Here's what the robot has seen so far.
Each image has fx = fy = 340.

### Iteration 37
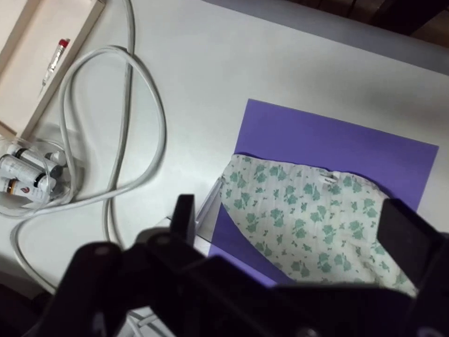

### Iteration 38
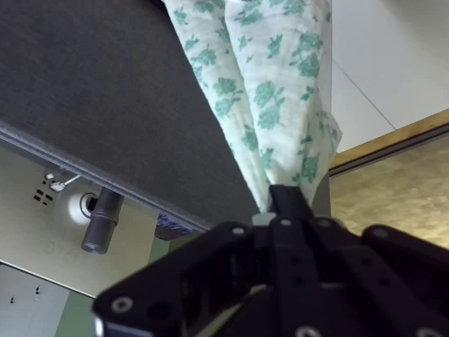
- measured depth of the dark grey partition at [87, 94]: 0.54 metres
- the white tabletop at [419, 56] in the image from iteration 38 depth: 0.74 metres
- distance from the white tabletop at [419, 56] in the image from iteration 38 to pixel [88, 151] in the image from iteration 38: 0.70 metres
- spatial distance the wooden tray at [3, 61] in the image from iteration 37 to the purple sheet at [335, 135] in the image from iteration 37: 0.51 metres
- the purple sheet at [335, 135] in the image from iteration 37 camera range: 0.47 metres
